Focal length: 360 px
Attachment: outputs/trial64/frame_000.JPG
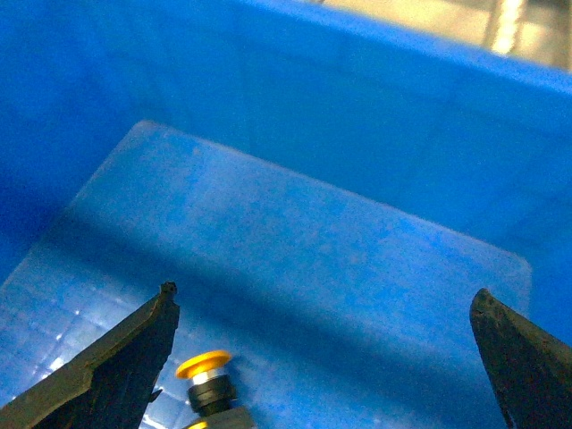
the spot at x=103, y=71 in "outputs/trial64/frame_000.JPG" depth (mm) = 291
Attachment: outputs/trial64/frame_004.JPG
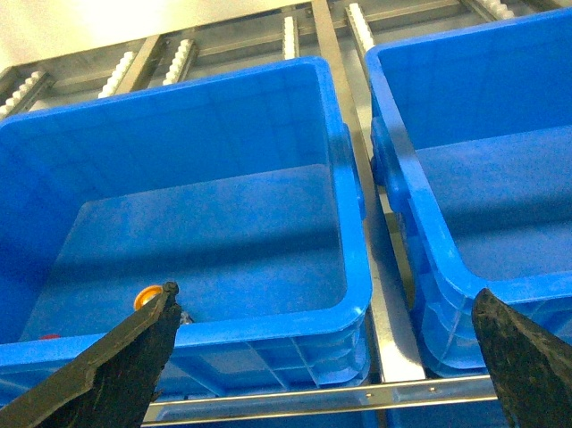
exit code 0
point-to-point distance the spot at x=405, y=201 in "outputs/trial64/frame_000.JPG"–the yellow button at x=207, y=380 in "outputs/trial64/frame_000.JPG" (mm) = 202
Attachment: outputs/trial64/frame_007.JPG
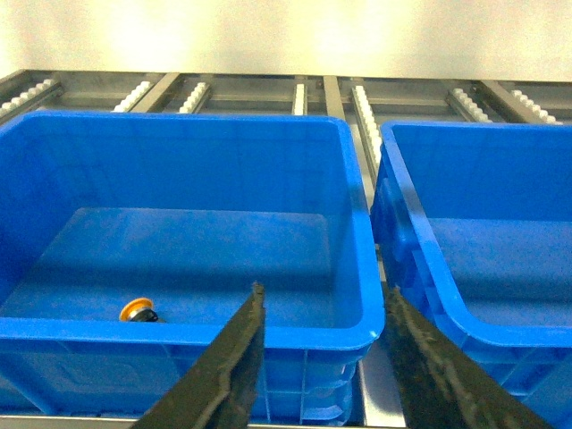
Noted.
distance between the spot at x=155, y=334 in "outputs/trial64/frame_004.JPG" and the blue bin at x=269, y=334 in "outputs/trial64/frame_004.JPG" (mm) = 131
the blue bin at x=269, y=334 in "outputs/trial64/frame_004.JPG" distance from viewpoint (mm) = 209
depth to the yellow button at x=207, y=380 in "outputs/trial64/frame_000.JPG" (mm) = 227
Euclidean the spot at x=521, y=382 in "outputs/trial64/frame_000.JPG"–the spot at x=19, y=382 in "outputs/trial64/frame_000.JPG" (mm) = 301
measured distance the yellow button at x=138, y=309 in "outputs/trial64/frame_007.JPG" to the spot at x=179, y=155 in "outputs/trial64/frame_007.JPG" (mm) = 214
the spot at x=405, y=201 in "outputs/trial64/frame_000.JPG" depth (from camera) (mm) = 298
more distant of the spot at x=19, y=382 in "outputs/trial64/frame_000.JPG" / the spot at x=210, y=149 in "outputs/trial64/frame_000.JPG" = spot at x=210, y=149 in "outputs/trial64/frame_000.JPG"
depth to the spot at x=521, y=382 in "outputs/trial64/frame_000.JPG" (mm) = 82
